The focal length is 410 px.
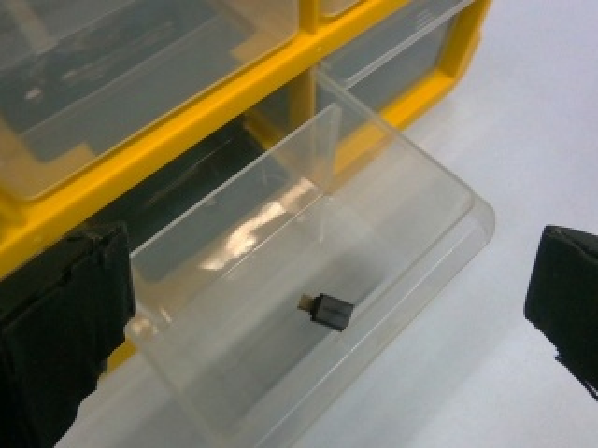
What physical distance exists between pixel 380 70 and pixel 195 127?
11.5cm

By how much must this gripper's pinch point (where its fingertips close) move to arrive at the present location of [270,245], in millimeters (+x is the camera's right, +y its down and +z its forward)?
(-25, 5, 133)

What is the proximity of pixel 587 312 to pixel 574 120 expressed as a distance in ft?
0.883

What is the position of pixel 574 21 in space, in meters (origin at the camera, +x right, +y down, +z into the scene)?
(0.221, -0.163, 0.327)

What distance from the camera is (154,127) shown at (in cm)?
13.5

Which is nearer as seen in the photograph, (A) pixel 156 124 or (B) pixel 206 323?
(A) pixel 156 124

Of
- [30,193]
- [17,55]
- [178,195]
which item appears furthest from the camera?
[178,195]

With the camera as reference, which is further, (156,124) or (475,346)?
(475,346)

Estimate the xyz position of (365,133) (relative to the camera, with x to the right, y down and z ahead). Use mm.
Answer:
(28, -39, 174)

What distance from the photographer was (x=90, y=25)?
100 mm

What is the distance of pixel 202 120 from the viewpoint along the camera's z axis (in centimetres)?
14.2

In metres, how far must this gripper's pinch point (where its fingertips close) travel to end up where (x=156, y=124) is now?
0.072

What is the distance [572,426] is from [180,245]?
0.210 m

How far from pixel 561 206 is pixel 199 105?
232 millimetres

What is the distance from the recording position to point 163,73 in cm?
12.4

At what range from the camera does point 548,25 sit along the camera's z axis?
12.81 inches

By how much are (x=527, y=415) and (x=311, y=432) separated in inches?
4.32

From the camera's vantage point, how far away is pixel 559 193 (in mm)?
260

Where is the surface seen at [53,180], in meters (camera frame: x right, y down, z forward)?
(-0.076, -0.013, 0.122)

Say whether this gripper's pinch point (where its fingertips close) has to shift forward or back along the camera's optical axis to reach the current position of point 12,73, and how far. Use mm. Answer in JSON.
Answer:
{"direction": "back", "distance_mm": 19}

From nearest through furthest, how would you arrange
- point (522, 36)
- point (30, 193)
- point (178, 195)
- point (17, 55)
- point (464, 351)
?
1. point (17, 55)
2. point (30, 193)
3. point (464, 351)
4. point (178, 195)
5. point (522, 36)

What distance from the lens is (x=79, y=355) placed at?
7.0 centimetres

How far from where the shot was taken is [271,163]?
0.542 ft

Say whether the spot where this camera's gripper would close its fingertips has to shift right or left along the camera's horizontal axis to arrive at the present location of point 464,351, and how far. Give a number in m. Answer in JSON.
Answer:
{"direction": "right", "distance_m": 0.081}

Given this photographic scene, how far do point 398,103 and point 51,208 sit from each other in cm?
20.8

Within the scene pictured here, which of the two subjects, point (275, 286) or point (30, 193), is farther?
point (275, 286)

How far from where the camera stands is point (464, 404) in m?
0.208
